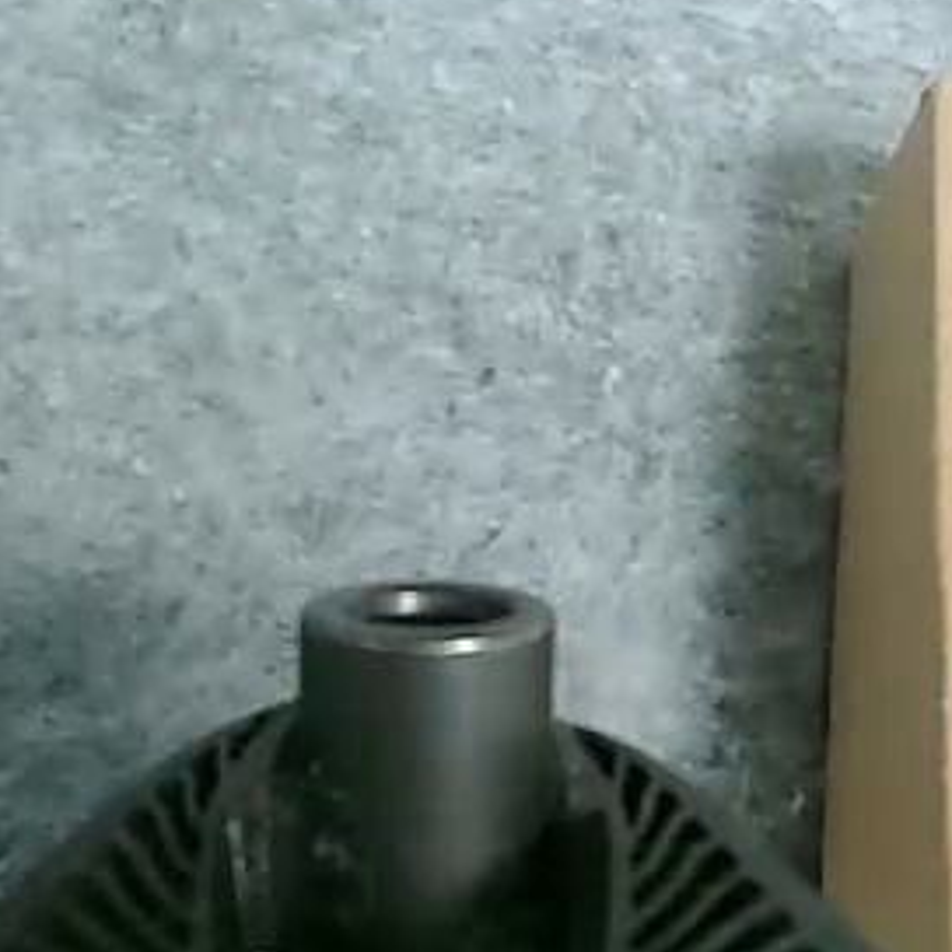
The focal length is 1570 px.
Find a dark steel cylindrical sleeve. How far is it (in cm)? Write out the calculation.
Location: (428, 764)
Edge pixels: (306, 848), (533, 848)
Apparent size = 533 − 306 = 227 px
True size ≈ 1.6 cm
Distance = focal length × true size / apparent size = 1570 × 1.6 / 227 = 11.1 cm
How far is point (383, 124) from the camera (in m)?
0.27
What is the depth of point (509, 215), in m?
0.26
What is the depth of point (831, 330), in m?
0.27
